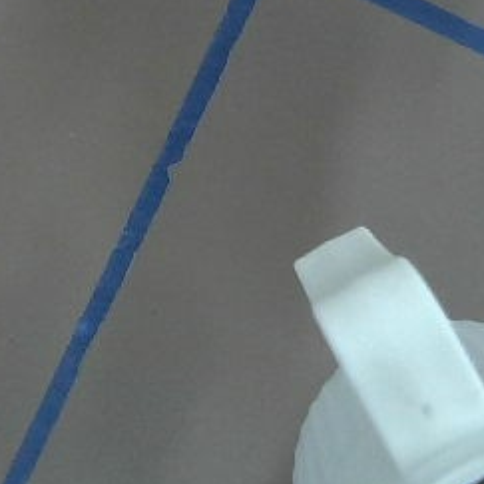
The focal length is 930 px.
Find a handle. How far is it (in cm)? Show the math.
Location: (383, 321)
Opposite edges: (342, 370), (443, 314)
Span in the image = √((443 − 342)² + (370 − 314)²) = 115 px
Physical span ≈ 1.9 cm
Distance = focal length × physical span / span in the image = 930 × 1.9 / 115 = 15.4 cm
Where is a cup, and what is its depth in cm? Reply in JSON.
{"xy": [435, 403], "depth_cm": 14.9}
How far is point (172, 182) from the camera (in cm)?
39.0
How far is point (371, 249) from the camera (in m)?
0.175
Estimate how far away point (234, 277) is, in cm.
40.1
